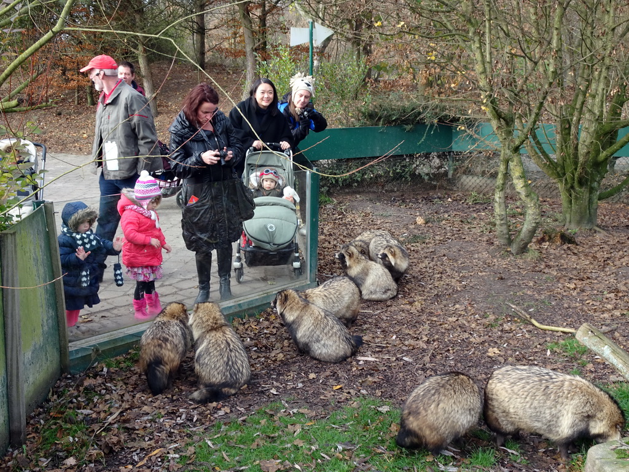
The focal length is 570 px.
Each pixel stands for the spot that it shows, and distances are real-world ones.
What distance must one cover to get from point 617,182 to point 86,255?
11258mm

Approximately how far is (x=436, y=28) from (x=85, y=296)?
812 centimetres

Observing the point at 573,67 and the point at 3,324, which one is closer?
the point at 3,324

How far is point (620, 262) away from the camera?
8438 millimetres

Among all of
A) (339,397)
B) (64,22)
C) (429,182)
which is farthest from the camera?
(429,182)

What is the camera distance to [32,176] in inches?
165

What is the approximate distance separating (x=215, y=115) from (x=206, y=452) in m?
3.47

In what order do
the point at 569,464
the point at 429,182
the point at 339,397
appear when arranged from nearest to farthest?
the point at 569,464
the point at 339,397
the point at 429,182

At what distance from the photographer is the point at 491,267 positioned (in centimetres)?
837

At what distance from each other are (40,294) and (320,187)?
28.4 feet

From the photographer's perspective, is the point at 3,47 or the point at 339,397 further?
the point at 339,397

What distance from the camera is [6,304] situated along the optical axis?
4.03 m

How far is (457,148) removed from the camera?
13688 mm

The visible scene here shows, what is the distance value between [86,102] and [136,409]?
2303 centimetres

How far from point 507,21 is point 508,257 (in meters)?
3.80

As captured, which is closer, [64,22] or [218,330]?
[64,22]

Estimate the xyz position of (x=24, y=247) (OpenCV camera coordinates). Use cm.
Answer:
(-220, 9, 432)

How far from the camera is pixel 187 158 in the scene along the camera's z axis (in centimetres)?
597

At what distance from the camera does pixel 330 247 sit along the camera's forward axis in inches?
365

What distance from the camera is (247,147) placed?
24.1 feet

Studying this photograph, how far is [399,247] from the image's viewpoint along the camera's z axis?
25.6 feet

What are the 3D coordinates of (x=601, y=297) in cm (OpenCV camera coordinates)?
(363, 78, 722)

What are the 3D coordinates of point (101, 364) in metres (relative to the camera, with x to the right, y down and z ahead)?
(-1.98, 1.19, 5.29)
